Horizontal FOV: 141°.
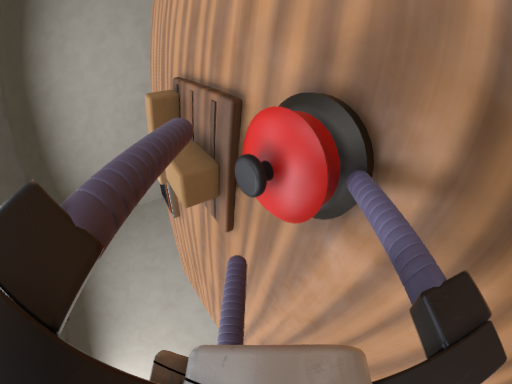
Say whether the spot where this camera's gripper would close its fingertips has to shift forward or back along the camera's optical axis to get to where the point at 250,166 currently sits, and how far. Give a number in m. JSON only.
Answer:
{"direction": "back", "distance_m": 0.021}

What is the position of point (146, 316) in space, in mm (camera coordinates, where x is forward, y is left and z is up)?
(3630, 2450, -2786)

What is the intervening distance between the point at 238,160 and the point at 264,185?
2.3 cm

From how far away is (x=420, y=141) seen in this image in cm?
9.4

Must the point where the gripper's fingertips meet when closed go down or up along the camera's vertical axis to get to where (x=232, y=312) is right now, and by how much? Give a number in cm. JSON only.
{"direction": "down", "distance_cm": 7.7}

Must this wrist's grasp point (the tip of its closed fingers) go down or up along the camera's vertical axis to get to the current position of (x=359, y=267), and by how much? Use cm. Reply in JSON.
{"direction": "down", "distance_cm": 6.4}

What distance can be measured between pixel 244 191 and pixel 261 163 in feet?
0.08

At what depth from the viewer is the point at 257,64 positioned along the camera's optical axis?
7.28 inches

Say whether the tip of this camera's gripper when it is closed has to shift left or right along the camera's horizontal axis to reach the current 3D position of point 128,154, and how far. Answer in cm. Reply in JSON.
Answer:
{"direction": "left", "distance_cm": 4.5}

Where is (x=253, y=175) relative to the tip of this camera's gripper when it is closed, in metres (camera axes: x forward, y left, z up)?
(-0.021, 0.004, 0.012)

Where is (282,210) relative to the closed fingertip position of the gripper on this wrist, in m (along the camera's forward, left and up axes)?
(0.001, -0.016, -0.010)

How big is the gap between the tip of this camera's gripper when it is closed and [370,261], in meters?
0.11

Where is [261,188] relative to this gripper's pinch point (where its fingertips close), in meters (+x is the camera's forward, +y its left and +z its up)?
(-0.019, -0.001, 0.005)

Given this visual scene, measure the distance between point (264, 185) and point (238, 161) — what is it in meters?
0.02

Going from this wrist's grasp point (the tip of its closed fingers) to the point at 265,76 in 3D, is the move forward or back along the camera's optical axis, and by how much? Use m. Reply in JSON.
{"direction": "forward", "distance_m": 0.041}

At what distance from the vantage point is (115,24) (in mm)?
2960

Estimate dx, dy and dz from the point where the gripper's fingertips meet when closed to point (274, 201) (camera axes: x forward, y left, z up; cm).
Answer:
(0.4, -1.0, -0.4)

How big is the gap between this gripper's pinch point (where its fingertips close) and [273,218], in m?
0.11

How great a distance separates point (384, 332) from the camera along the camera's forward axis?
14.5 cm

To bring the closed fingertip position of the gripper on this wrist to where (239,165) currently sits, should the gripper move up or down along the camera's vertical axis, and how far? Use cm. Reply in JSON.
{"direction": "up", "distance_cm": 1.9}
